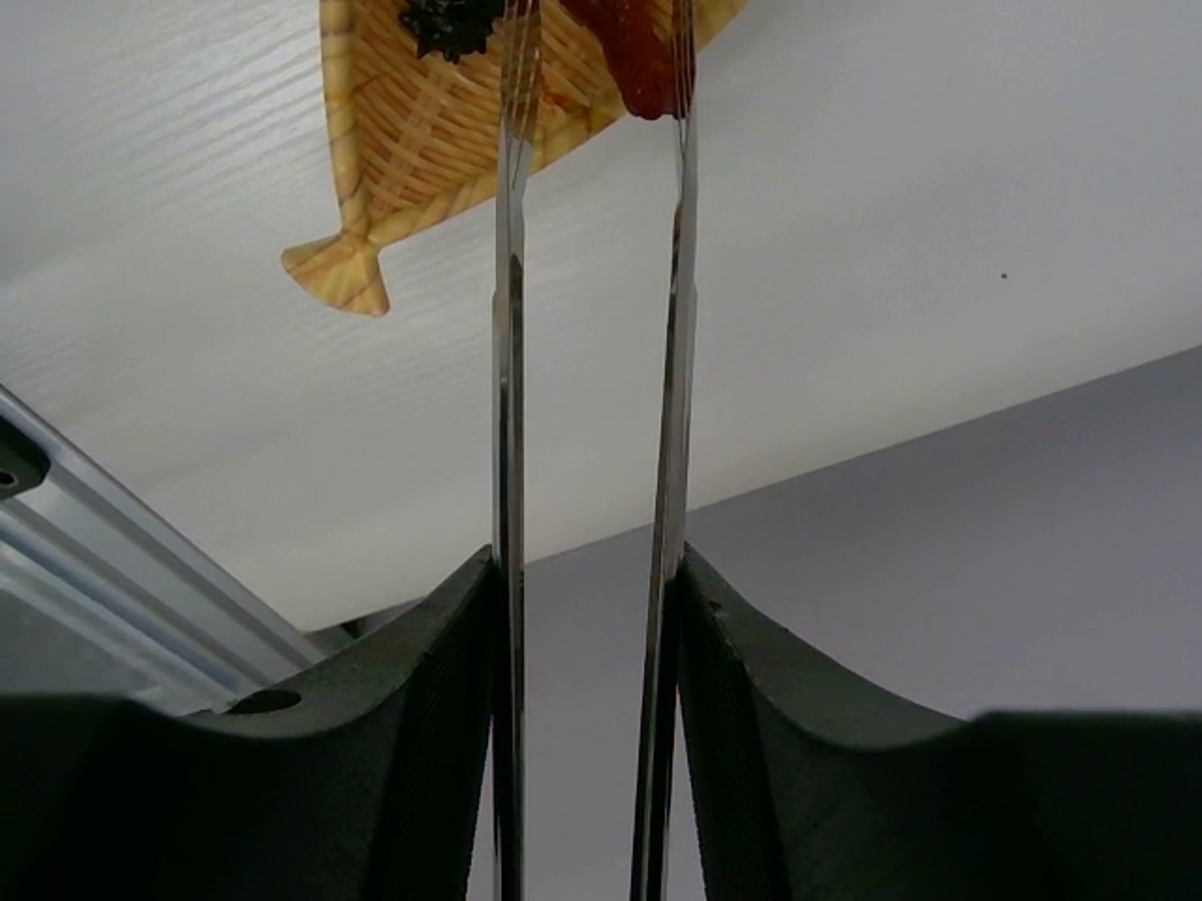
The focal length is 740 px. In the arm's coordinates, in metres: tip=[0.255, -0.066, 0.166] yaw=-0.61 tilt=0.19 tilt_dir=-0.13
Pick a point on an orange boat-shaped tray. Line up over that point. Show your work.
Orange boat-shaped tray: pixel (410, 121)
Going straight down, the gripper lands at: (514, 216)
Error right in the picture ≈ -0.029 m
Error up in the picture ≈ 0.041 m
Picture right, in the arm's axes = (cos(yaw), sin(yaw)) = (cos(-0.61), sin(-0.61)) = (0.820, -0.573)
Picture up, in the arm's axes = (-sin(yaw), cos(yaw)) = (0.573, 0.820)
Move = error right × picture right + error up × picture up = -0.029 × (0.820, -0.573) + 0.041 × (0.573, 0.820) = (0.000, 0.050) m
Target = tip + move = (0.255, -0.066) + (0.000, 0.050) = (0.255, -0.016) m
Length of the move = √(0.000² + 0.050²) = 0.050 m
Already lined up (within 0.02 m)? 0.050 ≥ 0.02, so no
